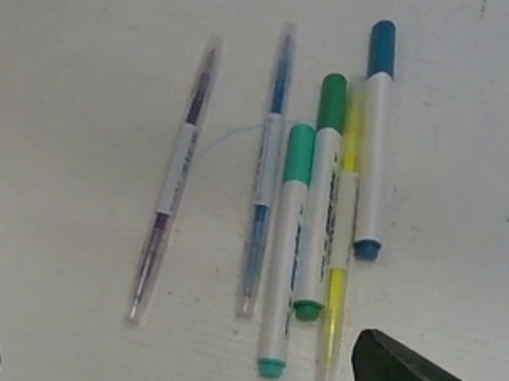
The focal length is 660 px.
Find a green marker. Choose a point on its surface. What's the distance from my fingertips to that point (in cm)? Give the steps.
Where the fingertips would meet: at (172, 345), depth ≈ 14.9 cm
Green marker: at (309, 294), depth ≈ 30.1 cm
Ahead = object depth - fingertip depth = 30.1 - 14.9 = 15.2 cm
Right of the fingertips ≈ 5.6 cm
Down from the fingertips ≈ -0.6 cm
Total distance = √(ahead² + right² + down²) = √(15.2² + 5.6² + (-0.6)²) = 16.2 cm
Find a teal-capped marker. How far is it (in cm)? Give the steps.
Location: (303, 136)
Edge pixels: (269, 378), (302, 125)
Size in pixels = √((302 - 269)² + (378 - 125)²) = 255 px
Real size ≈ 12.4 cm
Distance = focal length × real size / size in pixels = 660 × 12.4 / 255 = 32.1 cm
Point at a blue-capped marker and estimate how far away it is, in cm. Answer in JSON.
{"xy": [385, 34], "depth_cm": 32.9}
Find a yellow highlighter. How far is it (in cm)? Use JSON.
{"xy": [331, 324], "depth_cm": 30.2}
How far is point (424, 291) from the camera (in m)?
0.303
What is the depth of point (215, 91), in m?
0.339
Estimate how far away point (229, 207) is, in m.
0.324
